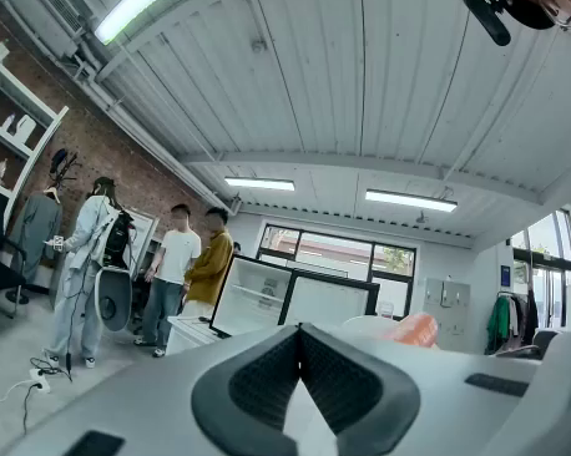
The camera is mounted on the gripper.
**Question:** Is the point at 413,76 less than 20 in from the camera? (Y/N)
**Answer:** N

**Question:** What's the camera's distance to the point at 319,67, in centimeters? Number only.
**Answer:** 132.1

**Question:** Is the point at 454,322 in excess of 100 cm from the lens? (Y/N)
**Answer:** Y

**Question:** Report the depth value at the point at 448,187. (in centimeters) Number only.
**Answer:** 196.0

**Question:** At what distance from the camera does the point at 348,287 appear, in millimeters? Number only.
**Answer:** 734

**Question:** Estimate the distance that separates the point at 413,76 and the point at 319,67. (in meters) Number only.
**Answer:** 0.782

